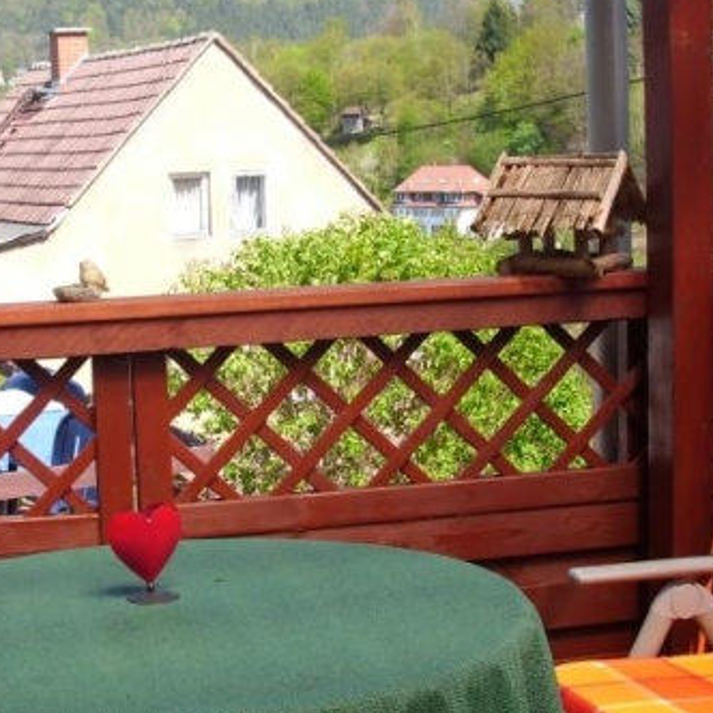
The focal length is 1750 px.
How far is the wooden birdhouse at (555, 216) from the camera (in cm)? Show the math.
Edge pixels: (475, 216), (646, 215)
True span ≈ 35.2 cm
Span in the image = sqrt((646 - 475)^2 + (216 - 215)^2) = 171 px
Depth = focal length * true span / span in the image = 1750 * 35.2 / 171 = 360.2 cm
